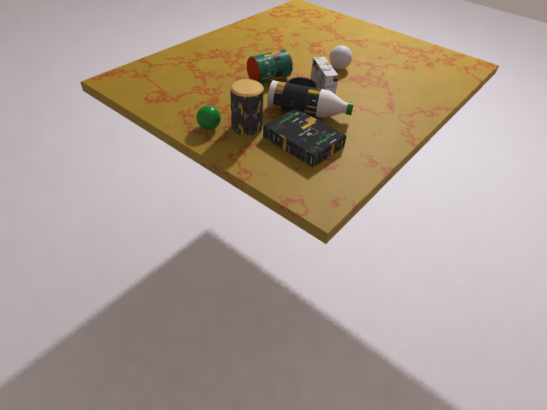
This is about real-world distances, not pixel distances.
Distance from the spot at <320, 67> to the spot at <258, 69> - 0.165 m
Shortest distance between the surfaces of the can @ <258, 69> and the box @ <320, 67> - 0.053 m
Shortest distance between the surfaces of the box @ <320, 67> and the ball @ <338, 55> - 0.083 m
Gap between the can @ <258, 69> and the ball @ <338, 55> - 0.136 m
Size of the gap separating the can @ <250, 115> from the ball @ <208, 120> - 0.024 m
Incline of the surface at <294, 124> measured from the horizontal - 0°
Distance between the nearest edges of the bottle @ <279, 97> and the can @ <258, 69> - 0.064 m
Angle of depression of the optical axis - 45°
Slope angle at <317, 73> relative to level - 89°
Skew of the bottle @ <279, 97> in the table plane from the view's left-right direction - 16°
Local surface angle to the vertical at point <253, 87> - 90°
